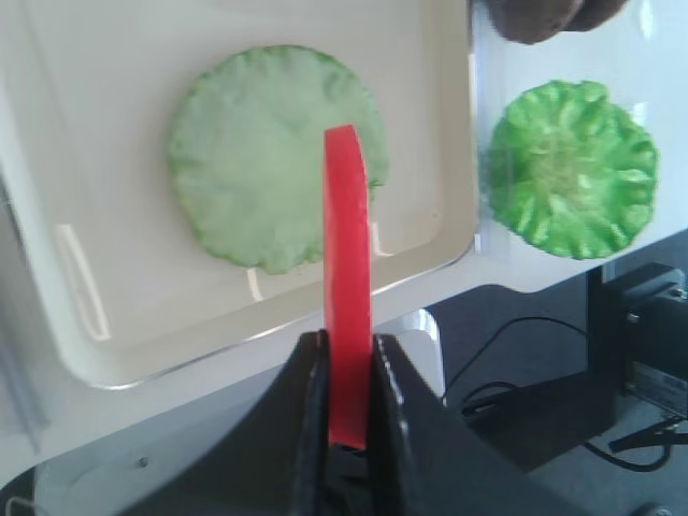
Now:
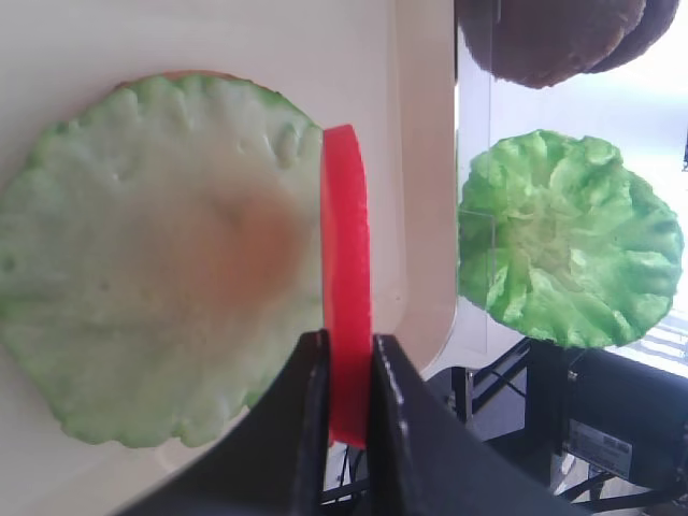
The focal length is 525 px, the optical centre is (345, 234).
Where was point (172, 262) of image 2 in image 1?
[262, 154]
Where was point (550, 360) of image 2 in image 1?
[609, 301]
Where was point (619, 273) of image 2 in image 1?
[613, 190]
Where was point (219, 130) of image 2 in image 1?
[290, 77]
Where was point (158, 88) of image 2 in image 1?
[255, 53]
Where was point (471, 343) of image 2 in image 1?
[513, 266]
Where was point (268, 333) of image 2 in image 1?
[323, 210]
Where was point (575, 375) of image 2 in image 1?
[636, 318]
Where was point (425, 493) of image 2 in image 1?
on the gripper
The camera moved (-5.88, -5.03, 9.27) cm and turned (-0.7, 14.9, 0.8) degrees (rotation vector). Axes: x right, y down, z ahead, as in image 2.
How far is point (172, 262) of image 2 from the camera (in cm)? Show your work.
Same point in image 1: (262, 154)
Lens distortion: small
With the camera's turn undone = (262, 154) rotated by (0.7, -14.9, -0.8) degrees = (111, 143)
Disparity in y = 143 − 262 = -119 px
Pixels from centre = 143 − 234 = -91 px
Depth = (focal length × move down − pixels from centre × move ahead) ÷ disparity = (525 × (-5.03) − (-91) × 9.27) ÷ (-119) = (-2640.75 − (-843.57)) ÷ (-119) = -1797.18 ÷ (-119) = 15.1 cm
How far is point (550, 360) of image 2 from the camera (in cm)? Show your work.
Same point in image 1: (609, 301)
Lens distortion: small
With the camera's turn undone = (609, 301) rotated by (0.7, -14.9, -0.8) degrees = (455, 286)
Disparity in x = 455 − 550 = -95 px
Pixels from centre = 455 − 345 = 110 px
Depth = (focal length × move right − pixels from centre × move ahead) ÷ disparity = (525 × (-5.88) − 110 × 9.27) ÷ (-95) = (-3087 − 1019.7) ÷ (-95) = -4106.7 ÷ (-95) = 43.2 cm
